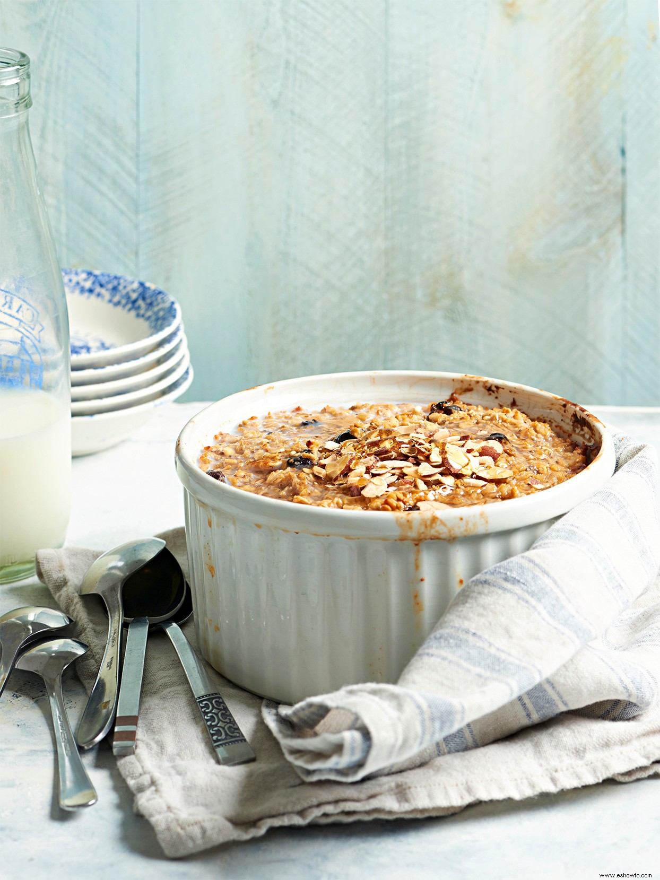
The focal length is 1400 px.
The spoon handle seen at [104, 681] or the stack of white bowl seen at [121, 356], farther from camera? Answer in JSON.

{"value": "stack of white bowl"}

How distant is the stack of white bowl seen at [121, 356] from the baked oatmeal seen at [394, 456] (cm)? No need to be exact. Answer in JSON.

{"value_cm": 28}

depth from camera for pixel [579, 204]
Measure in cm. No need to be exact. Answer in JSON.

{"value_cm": 120}

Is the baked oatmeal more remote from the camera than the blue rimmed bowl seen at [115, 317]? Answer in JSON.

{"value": false}

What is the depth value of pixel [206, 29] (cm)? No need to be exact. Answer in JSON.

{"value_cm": 114}

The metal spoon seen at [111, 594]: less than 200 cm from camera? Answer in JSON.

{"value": true}

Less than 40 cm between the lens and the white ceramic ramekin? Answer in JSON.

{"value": false}

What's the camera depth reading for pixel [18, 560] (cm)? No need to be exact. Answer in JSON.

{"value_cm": 70}

